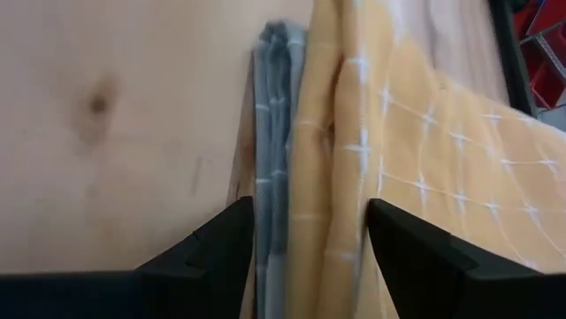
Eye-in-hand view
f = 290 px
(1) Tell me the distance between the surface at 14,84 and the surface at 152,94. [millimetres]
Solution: 38 millimetres
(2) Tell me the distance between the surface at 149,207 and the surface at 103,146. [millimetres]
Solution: 25 millimetres
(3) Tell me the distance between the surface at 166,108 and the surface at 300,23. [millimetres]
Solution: 98 millimetres
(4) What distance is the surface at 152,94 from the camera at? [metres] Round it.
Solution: 0.11 metres
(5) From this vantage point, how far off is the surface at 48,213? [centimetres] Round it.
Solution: 8 centimetres
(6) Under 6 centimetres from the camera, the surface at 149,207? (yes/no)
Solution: no
